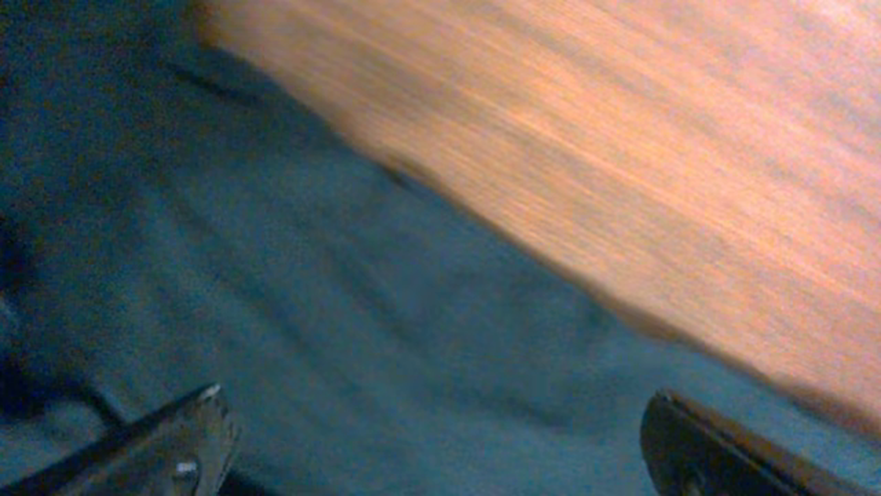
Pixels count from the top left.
Q: fingers to the navy cloth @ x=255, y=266 how far
Report lengths in cm. Digits only.
A: 9.9
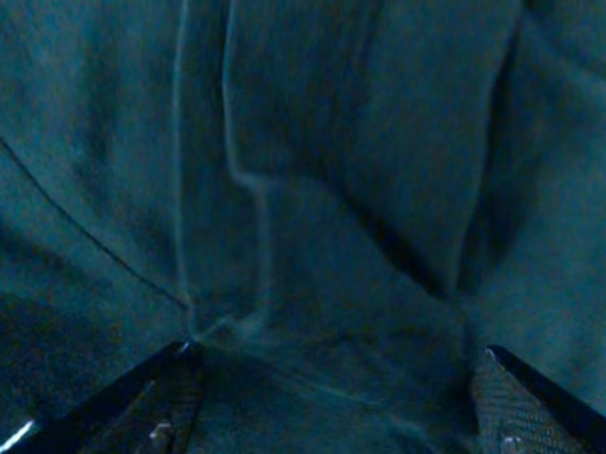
Q: fingers to the navy cloth @ x=352, y=167 how far
Report lengths in cm. Digits only.
A: 4.5
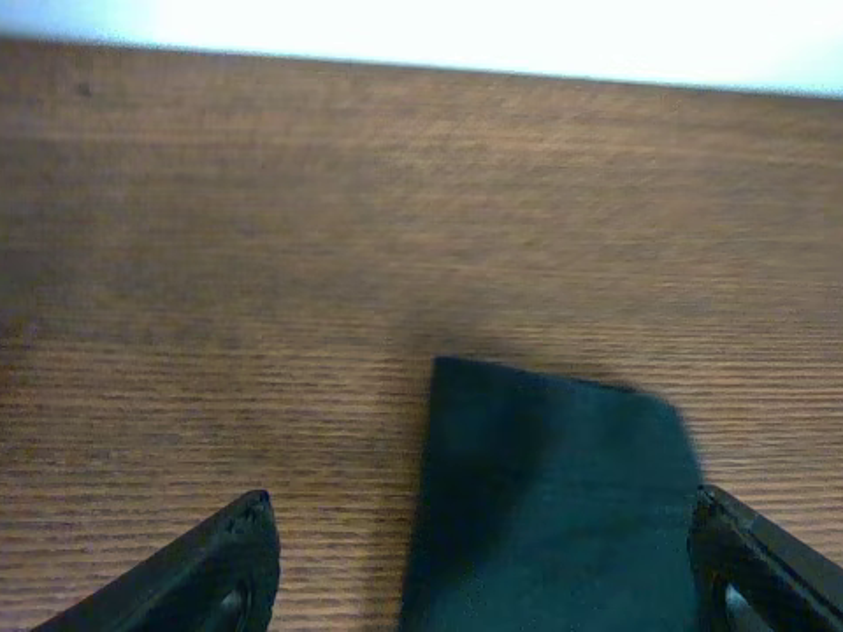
Q: fingers to the black cloth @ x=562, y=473 how far
Report lengths in cm. Digits only.
A: 4.3
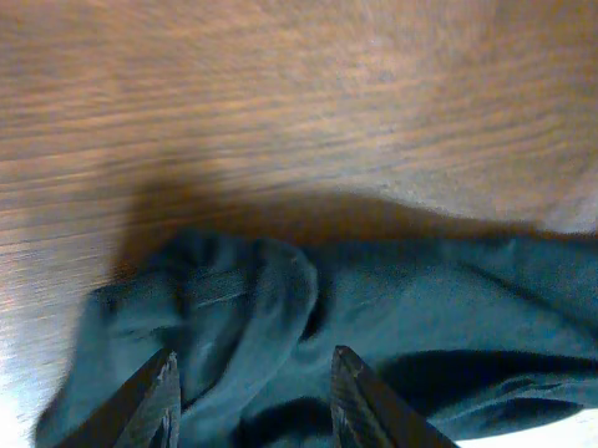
Q: fingers to the dark cloth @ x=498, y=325 how far
Report lengths in cm. Digits only.
A: 16.4
